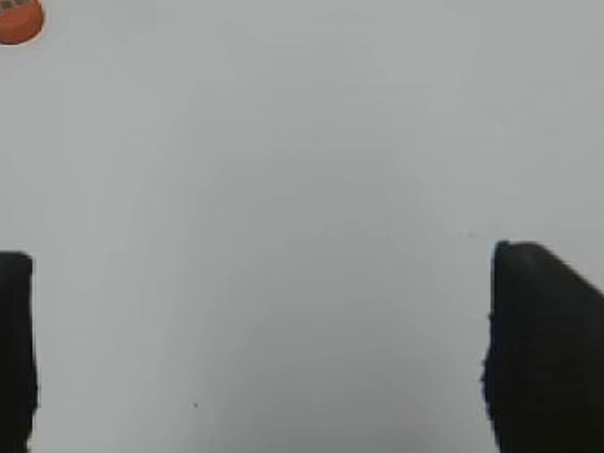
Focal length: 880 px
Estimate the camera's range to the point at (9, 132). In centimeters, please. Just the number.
39.7
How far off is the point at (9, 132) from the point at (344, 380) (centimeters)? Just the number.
18.7
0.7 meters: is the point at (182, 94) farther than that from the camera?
No
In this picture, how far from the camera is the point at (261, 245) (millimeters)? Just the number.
375
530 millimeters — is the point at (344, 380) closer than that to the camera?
Yes
